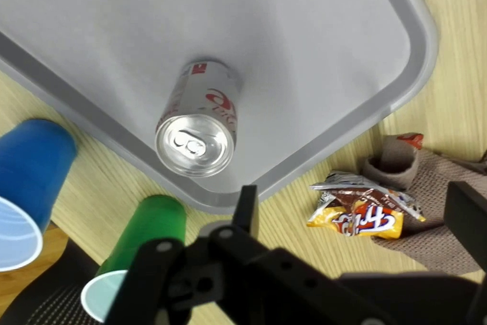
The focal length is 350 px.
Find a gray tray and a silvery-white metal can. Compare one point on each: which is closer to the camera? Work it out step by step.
Gray tray: at (329, 50), depth ≈ 32.1 cm
Silvery-white metal can: at (197, 124), depth ≈ 23.6 cm
Compare the depths: 23.6 < 32.1
Answer: silvery-white metal can
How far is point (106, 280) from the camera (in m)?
0.313
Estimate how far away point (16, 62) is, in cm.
29.3
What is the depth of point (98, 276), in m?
0.306
